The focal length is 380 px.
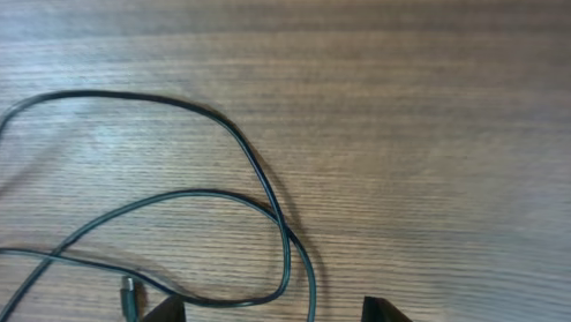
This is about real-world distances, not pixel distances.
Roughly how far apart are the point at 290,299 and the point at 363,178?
7.7 cm

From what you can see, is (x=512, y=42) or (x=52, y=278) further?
(x=52, y=278)

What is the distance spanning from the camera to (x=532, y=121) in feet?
0.59

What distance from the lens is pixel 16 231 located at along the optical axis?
0.21 metres

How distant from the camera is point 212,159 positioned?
197mm

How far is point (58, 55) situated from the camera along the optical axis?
0.658 ft

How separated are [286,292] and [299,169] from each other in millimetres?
68

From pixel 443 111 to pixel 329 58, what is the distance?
6.1 centimetres

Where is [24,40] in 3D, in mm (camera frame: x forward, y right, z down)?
(202, -142, -65)

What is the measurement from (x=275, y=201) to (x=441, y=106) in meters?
0.09

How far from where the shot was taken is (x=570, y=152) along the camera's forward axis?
179 millimetres

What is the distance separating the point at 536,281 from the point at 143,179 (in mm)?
210

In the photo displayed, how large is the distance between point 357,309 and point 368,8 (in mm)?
153

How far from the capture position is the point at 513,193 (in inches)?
7.20

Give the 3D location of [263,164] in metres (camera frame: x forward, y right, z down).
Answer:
(0.194, -0.012, 0.002)

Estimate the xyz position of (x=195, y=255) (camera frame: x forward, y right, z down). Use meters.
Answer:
(0.203, -0.050, 0.052)

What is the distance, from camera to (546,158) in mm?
180

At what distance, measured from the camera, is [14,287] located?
0.713ft

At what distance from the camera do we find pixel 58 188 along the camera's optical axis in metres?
0.21

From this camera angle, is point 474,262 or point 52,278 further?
point 52,278

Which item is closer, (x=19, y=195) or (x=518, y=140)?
(x=518, y=140)
